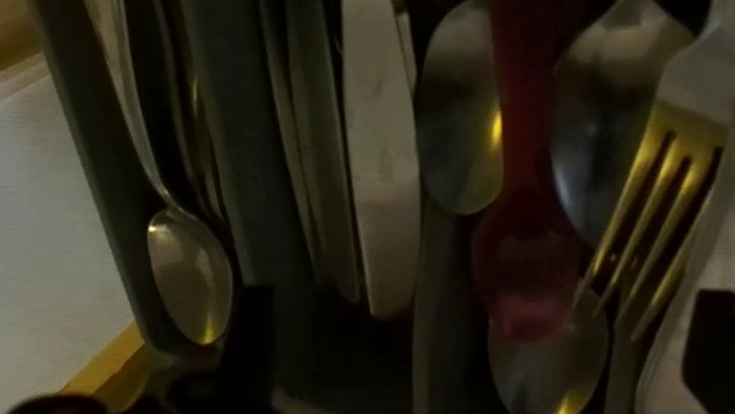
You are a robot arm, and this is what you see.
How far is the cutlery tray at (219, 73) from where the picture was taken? about 230 mm
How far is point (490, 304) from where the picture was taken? about 250 mm
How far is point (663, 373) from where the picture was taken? about 210 mm
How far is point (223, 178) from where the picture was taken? about 249 mm
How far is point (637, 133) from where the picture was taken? about 196 mm
